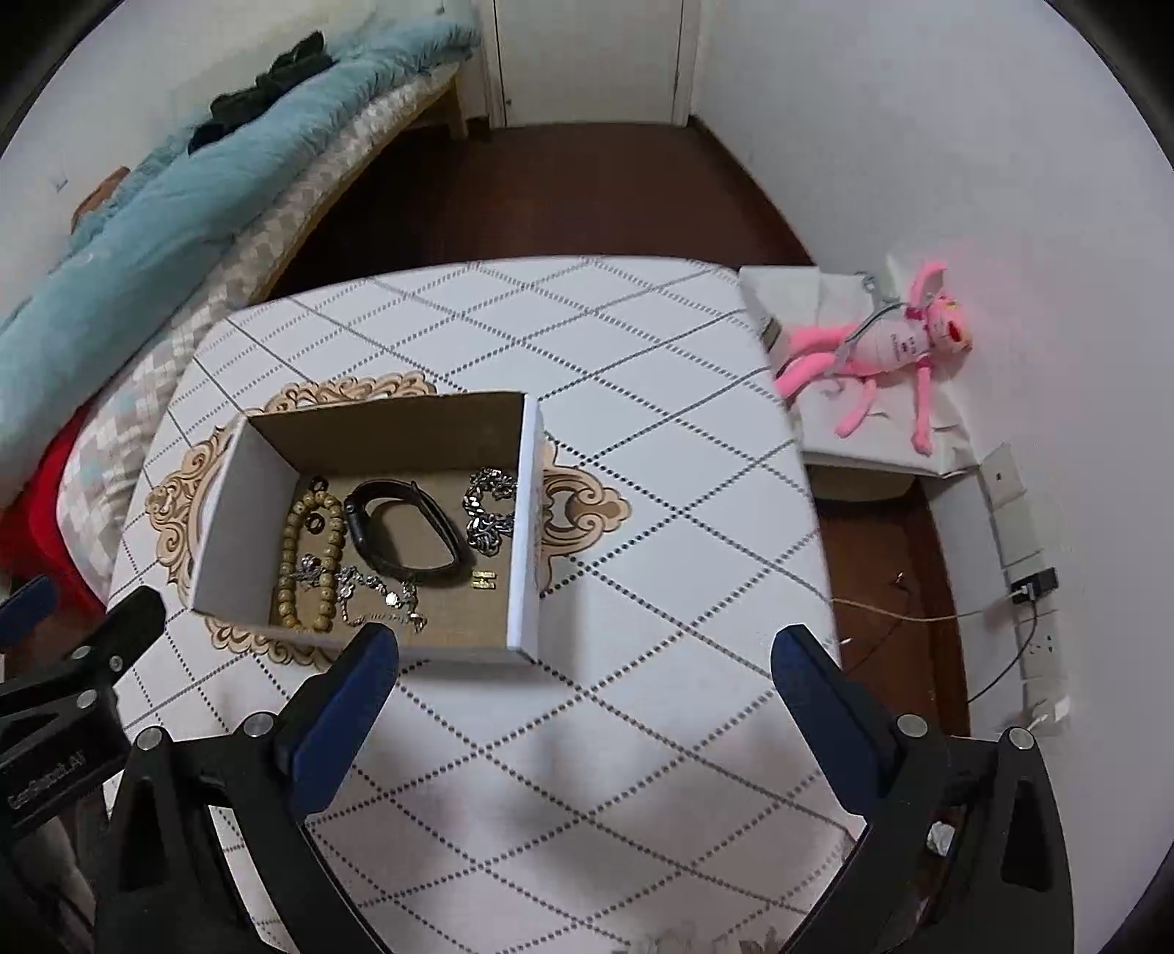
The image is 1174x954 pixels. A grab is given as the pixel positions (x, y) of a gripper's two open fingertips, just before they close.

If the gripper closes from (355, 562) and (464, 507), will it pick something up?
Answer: Yes

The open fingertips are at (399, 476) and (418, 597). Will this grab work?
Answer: No

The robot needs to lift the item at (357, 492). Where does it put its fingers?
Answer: [[354, 561], [466, 508]]

